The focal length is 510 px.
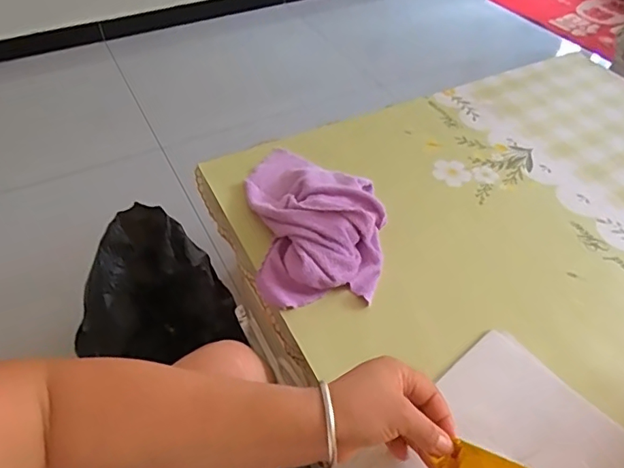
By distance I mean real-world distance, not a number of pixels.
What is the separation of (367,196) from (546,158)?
0.320 meters

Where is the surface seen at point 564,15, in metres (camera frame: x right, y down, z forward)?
(1.103, -0.953, 2.240)

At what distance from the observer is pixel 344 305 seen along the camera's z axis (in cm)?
58.3

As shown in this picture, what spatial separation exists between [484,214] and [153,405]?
49.0 cm

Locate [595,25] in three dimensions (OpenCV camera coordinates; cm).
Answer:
(127.5, -93.7, 230.4)

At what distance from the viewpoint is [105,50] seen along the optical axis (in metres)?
1.962

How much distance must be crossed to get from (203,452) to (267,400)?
0.196ft

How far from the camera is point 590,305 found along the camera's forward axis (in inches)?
23.35

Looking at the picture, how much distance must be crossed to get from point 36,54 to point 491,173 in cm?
169.1

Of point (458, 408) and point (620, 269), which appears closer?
point (458, 408)

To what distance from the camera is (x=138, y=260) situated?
103.7 centimetres

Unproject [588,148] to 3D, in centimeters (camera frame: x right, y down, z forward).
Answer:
(42.4, -13.1, 78.7)

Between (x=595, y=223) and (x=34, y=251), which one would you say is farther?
(x=34, y=251)

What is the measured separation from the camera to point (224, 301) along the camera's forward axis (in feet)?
3.534

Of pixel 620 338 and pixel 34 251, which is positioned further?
pixel 34 251

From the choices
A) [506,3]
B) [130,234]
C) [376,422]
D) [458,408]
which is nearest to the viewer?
[376,422]

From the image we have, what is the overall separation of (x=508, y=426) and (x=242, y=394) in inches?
10.26

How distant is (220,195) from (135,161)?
2.766 ft

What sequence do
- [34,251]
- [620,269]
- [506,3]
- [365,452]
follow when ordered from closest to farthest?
[365,452]
[620,269]
[34,251]
[506,3]

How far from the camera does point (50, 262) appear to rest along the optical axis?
1.410 m

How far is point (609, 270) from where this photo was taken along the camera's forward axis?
62.5 centimetres

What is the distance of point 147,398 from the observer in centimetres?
37.5

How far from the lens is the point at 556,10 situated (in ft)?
7.559
